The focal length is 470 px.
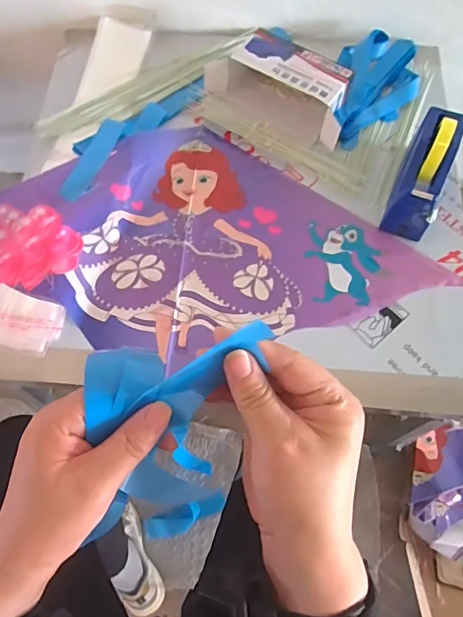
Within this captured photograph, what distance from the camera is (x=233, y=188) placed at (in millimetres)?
857

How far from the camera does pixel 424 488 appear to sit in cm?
92.9

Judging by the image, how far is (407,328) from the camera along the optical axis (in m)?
0.75

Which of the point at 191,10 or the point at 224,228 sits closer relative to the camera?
the point at 224,228

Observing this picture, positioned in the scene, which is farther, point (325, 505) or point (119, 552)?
point (119, 552)

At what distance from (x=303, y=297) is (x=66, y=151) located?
0.49m

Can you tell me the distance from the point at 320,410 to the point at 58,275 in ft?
1.92

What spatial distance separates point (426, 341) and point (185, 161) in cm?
51.6

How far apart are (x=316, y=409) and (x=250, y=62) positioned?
81.6cm

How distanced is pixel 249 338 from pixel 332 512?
10.1 cm

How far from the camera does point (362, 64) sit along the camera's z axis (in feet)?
3.21

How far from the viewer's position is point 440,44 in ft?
3.40

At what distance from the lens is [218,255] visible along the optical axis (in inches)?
31.36

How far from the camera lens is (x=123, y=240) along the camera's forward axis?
80.5 cm

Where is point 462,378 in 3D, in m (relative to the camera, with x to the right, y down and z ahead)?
(0.342, 0.105, 0.717)

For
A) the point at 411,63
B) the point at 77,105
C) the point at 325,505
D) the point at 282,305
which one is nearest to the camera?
the point at 325,505

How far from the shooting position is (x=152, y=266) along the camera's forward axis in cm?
78.3

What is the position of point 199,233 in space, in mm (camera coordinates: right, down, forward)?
(-56, -127, 813)

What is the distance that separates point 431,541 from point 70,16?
4.602ft

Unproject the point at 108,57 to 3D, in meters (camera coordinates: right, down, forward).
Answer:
(-0.251, -0.508, 0.986)

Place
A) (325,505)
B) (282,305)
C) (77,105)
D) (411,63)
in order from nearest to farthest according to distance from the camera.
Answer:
(325,505) < (282,305) < (77,105) < (411,63)

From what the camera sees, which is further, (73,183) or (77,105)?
(77,105)

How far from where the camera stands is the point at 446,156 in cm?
77.2
